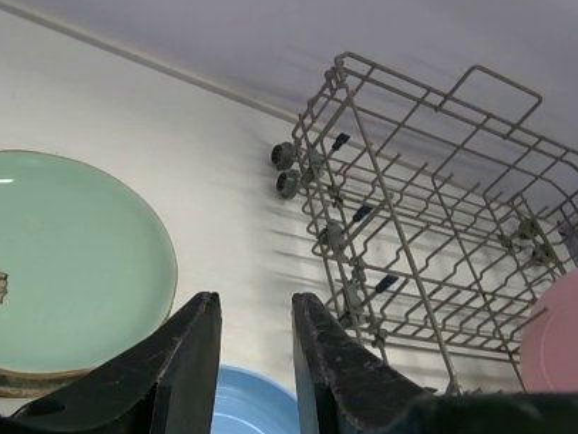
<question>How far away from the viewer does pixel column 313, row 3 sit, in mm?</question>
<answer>The camera sees pixel column 313, row 3 at a depth of 681 mm.</answer>
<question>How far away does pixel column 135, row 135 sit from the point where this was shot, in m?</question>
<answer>The camera sees pixel column 135, row 135 at a depth of 0.593 m.</answer>
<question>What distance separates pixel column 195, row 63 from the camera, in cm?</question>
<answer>The distance from the camera to pixel column 195, row 63 is 71.8 cm.</answer>
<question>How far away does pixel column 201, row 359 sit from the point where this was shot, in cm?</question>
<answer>Measured from the camera, pixel column 201, row 359 is 11.2 cm away.</answer>
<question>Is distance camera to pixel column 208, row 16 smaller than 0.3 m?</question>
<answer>No</answer>
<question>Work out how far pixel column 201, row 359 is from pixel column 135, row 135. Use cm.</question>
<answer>Taking depth into account, pixel column 201, row 359 and pixel column 135, row 135 are 51.6 cm apart.</answer>
